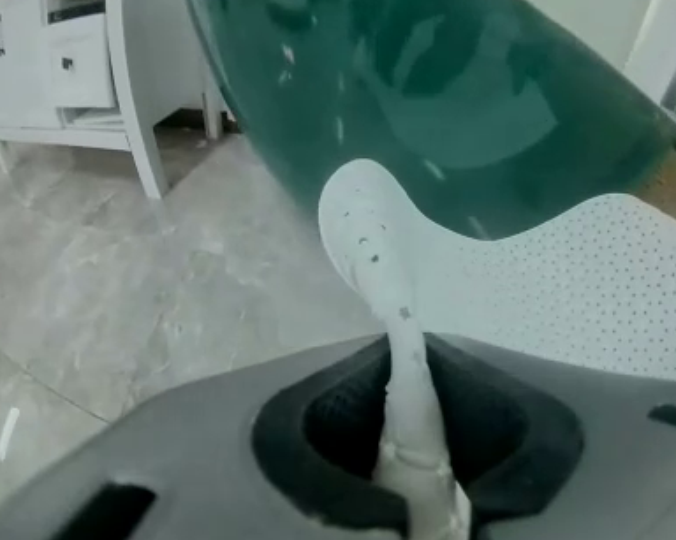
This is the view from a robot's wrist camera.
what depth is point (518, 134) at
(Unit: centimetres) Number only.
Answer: 28.6
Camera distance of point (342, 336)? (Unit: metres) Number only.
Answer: 0.532
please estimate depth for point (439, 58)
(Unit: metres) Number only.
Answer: 0.220
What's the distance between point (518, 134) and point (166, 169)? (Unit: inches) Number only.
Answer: 40.3
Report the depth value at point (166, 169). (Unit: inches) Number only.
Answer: 32.8
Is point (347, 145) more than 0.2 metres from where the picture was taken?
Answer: Yes
